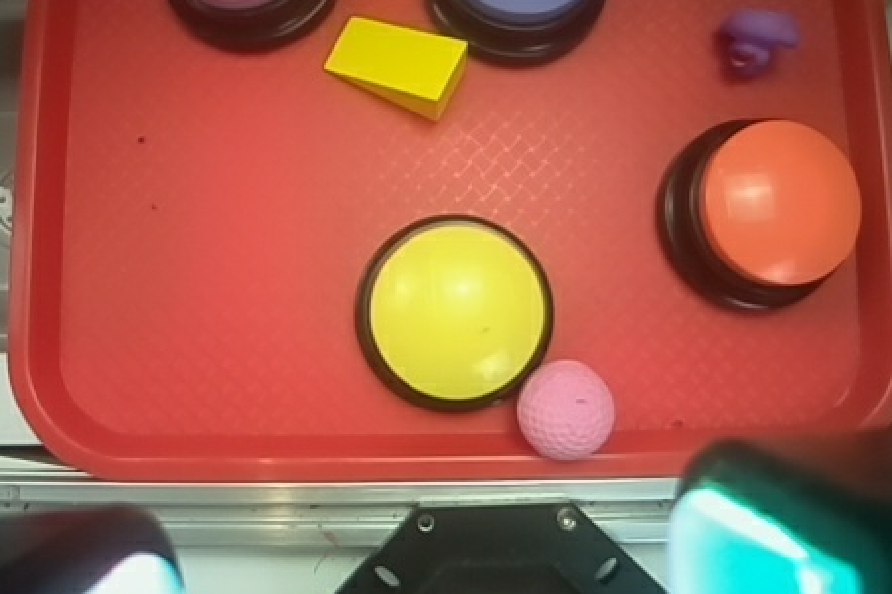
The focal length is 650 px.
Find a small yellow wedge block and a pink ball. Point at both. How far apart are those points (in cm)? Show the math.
Small yellow wedge block: at (399, 62), depth ~ 28.4 cm
Pink ball: at (565, 411), depth ~ 26.8 cm
Offset across the image ~ 16.6 cm
Depth offset = 28.4 - 26.8 = 1.6 cm
Distance = sqrt(offset across the image**2 + depth offset**2) = sqrt(16.6**2 + 1.6**2) = 16.7 cm
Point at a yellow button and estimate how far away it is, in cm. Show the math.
Position in the image: (454, 310)
Opposite edges: (358, 314), (551, 314)
Apparent span = 551 - 358 = 193 px
Physical span ~ 8.1 cm
Distance = focal length * physical span / apparent span = 650 * 8.1 / 193 = 27.3 cm
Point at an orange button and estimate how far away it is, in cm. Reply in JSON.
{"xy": [778, 204], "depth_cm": 26.8}
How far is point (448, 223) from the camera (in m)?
0.271
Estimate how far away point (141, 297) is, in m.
0.297
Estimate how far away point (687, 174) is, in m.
0.285
